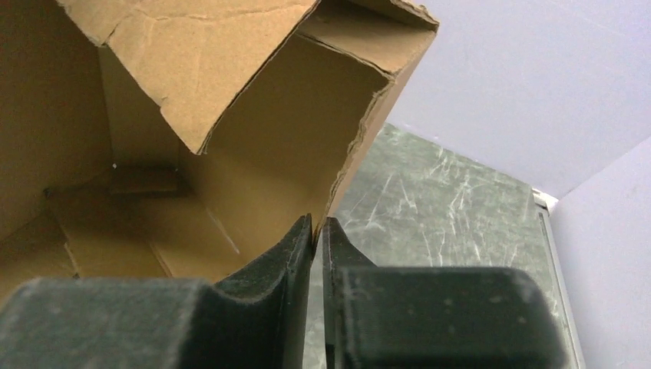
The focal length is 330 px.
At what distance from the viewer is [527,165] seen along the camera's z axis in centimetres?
52.5

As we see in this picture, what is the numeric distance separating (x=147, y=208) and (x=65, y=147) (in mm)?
76

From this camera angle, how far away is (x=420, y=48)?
0.356 feet

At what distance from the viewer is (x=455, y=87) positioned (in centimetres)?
46.6

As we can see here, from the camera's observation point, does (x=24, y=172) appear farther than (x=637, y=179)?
No

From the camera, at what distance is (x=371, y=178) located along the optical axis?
441 millimetres

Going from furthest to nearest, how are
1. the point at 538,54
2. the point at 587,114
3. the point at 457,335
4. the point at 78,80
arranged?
the point at 587,114 → the point at 538,54 → the point at 78,80 → the point at 457,335

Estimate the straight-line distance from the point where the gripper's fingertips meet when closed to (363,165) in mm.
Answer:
309

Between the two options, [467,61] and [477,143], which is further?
[477,143]

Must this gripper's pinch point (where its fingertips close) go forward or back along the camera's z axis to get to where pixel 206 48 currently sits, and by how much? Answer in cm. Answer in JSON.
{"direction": "back", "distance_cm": 5.4}

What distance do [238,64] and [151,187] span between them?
0.258m

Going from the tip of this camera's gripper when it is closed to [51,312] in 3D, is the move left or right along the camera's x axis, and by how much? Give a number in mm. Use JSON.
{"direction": "left", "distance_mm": 21}

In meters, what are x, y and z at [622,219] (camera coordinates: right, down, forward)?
(0.383, 0.048, 0.432)

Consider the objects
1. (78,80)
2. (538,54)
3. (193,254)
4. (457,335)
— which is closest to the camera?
(457,335)

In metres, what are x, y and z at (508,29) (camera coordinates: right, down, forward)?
(0.213, -0.184, 0.397)

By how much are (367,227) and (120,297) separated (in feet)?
1.203

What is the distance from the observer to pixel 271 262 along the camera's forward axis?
9.0 cm

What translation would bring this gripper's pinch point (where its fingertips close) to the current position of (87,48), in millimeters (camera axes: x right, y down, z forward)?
(-159, -109, 73)

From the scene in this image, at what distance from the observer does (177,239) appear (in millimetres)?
284

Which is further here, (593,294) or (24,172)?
(593,294)

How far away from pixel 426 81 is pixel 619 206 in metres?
0.310

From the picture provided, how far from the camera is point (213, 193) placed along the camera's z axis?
0.290 meters

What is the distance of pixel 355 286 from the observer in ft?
0.109

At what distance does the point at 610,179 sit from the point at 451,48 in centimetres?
30.1

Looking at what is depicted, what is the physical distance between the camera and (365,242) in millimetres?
378

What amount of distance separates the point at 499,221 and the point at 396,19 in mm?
427

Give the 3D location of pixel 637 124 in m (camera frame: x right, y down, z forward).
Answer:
(0.406, -0.078, 0.437)
